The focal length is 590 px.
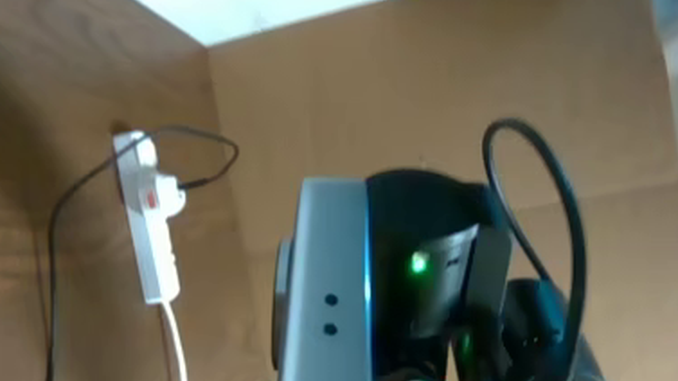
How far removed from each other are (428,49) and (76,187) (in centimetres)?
67.6

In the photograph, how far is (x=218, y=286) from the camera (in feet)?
3.135

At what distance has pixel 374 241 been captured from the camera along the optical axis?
251 millimetres

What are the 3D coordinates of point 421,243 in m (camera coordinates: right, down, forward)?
(0.034, 0.022, 0.247)

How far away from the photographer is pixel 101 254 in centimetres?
61.2

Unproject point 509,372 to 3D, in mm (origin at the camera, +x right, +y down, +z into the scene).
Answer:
(83, 90, 288)

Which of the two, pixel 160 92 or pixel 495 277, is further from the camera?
pixel 160 92

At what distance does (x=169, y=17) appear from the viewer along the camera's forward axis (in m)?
0.943

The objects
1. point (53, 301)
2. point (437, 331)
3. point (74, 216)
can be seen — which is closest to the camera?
point (437, 331)

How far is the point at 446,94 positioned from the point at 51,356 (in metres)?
0.770

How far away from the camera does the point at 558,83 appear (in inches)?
39.79

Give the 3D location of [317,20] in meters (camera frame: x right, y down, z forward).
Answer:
(-0.041, -0.313, 1.090)

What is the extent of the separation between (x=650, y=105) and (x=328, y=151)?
54.5 cm

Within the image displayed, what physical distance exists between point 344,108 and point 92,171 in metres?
0.545

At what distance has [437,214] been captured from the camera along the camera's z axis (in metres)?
0.264

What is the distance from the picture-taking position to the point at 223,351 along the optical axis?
92.4 centimetres

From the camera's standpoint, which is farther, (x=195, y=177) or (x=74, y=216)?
(x=195, y=177)

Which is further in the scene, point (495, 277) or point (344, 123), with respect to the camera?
point (344, 123)

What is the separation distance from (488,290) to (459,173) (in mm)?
783

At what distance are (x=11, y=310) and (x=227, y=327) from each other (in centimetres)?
53.4

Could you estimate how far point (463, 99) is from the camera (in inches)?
40.86

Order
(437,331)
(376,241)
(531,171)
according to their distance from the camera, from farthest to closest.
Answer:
1. (531,171)
2. (437,331)
3. (376,241)

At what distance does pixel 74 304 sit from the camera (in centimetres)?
54.5
